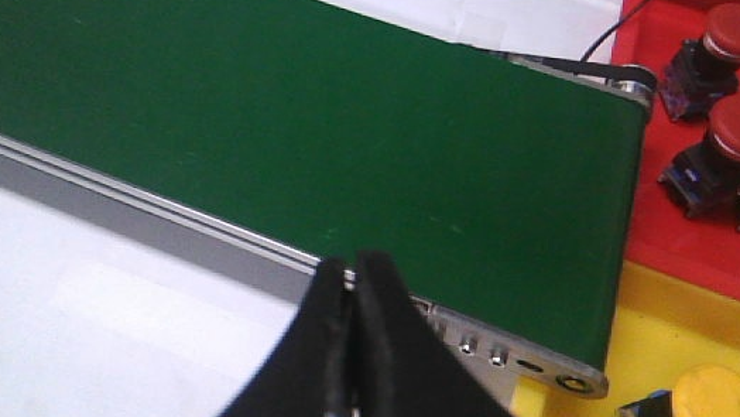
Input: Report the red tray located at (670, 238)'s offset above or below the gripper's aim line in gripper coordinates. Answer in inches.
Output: 5.3in down
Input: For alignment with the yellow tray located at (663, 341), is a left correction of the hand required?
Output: no
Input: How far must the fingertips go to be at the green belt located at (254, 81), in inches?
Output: approx. 10.3in
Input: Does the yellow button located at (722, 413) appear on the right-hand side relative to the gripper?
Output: yes
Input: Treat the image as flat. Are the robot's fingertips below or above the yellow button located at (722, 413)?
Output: above
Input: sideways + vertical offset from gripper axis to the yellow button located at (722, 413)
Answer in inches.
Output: 5.7in to the right, 5.3in down
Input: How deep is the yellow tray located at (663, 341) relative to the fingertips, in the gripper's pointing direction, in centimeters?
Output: approx. 20.9cm
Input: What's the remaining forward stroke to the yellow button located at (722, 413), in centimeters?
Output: approx. 12.3cm
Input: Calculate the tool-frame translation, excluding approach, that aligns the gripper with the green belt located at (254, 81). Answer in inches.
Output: 2.1in to the left, 1.5in down
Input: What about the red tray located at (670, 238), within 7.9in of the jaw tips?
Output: no
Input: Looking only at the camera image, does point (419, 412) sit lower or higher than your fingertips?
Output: lower
